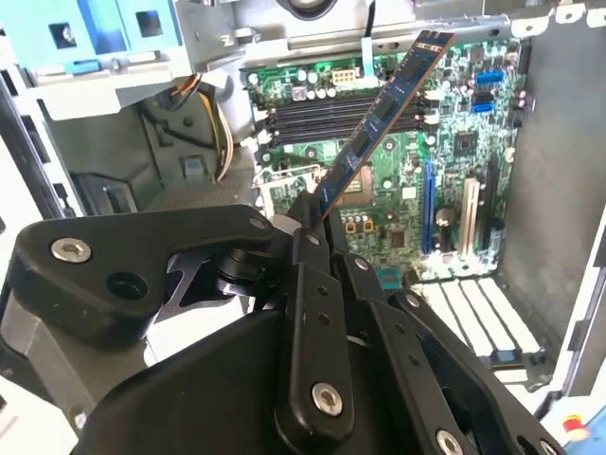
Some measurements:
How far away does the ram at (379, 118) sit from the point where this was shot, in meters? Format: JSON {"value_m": 0.142}
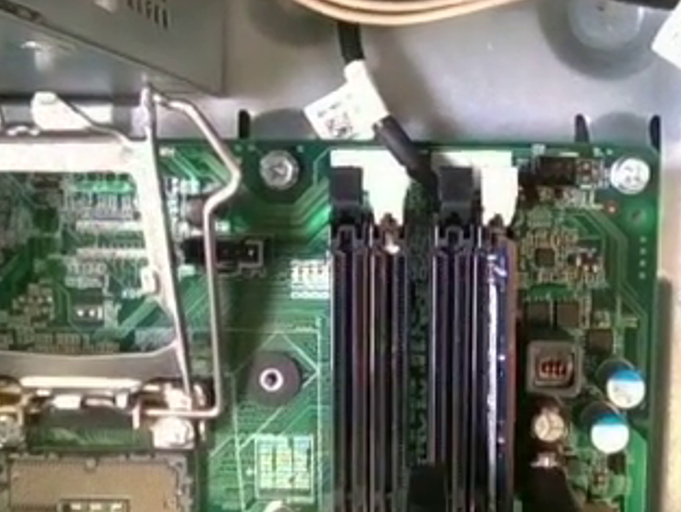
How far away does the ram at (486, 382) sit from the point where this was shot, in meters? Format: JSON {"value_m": 0.166}
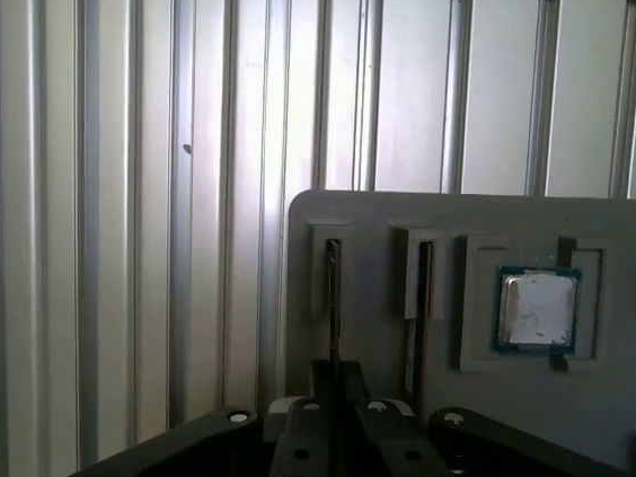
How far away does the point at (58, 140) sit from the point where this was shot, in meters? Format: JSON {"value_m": 0.186}
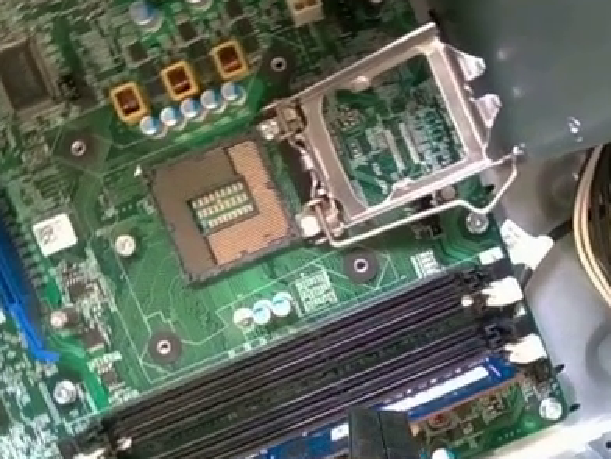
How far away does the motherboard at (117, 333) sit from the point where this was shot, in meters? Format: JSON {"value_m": 0.218}
